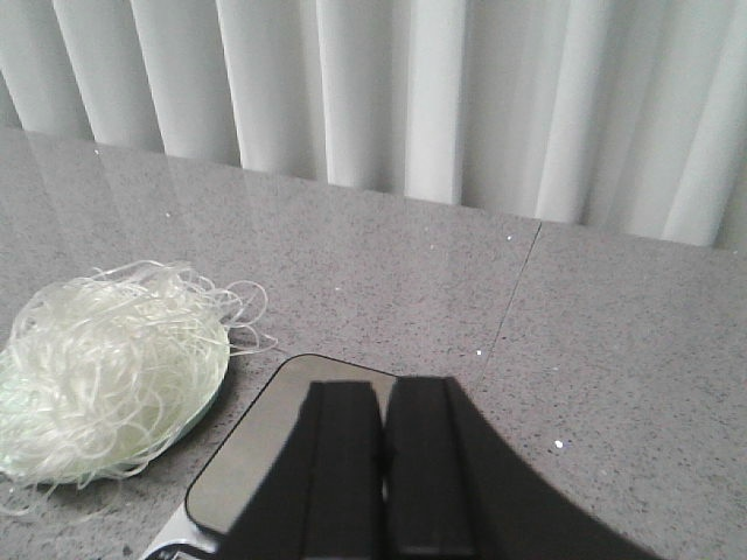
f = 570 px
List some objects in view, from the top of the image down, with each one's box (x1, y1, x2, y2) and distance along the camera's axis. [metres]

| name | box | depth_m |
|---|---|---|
| white curtain | [0, 0, 747, 250] | 0.596 |
| silver kitchen scale | [141, 355, 397, 560] | 0.327 |

